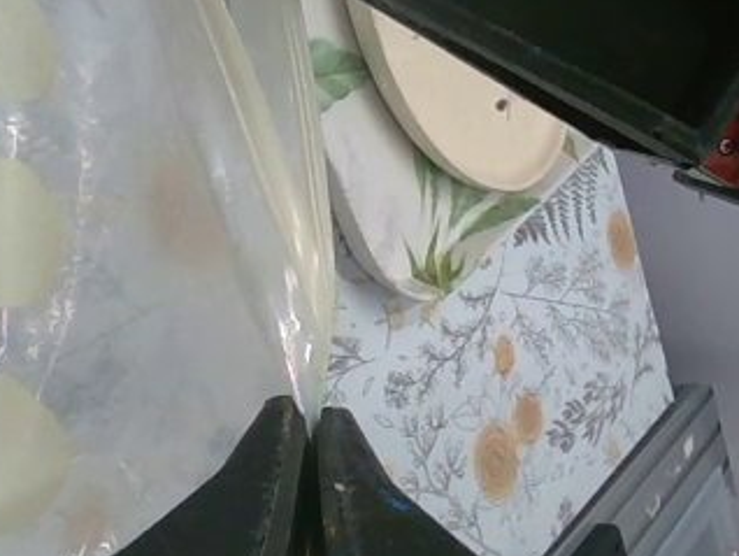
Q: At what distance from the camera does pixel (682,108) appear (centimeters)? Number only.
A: 14.2
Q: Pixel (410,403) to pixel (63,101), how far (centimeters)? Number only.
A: 20.6
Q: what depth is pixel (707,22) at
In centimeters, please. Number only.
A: 14.0
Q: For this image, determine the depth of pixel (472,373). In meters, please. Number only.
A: 0.459
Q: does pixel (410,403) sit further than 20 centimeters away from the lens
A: yes
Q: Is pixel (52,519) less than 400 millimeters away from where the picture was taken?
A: yes
